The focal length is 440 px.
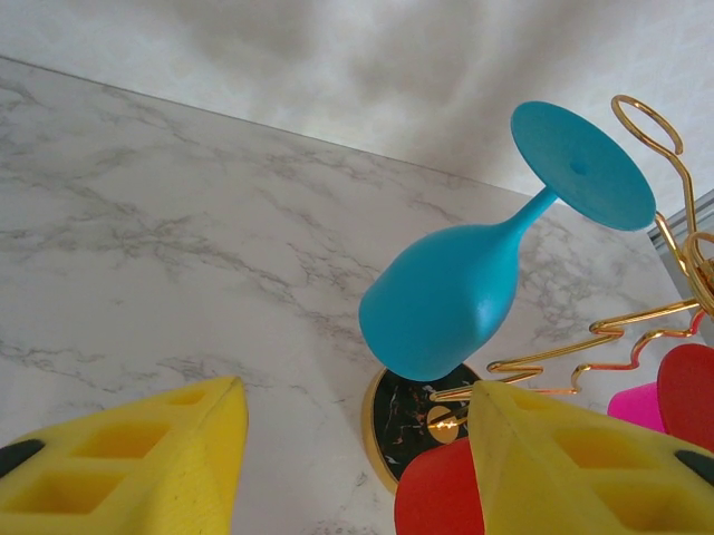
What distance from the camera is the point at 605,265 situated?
2.356ft

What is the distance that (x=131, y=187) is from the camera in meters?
0.450

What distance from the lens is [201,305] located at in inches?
16.26

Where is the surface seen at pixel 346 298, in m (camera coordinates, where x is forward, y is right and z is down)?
(0.482, -0.010, 0.036)

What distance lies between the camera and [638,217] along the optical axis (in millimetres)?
182

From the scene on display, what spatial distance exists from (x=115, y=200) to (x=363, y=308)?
301mm

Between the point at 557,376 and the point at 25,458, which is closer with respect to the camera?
the point at 25,458

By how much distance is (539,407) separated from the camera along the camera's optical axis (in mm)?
77

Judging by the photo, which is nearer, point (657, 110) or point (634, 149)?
point (657, 110)

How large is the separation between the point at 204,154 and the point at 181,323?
0.218 metres

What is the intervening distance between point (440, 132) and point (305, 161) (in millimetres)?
194

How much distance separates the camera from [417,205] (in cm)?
61.3

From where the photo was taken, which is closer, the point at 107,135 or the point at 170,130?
the point at 107,135

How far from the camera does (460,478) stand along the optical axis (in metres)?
0.210

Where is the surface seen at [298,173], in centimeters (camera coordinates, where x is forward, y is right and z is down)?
(55.5, -7.2, -11.7)

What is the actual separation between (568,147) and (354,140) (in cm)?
44.2

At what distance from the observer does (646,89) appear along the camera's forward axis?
0.569 meters
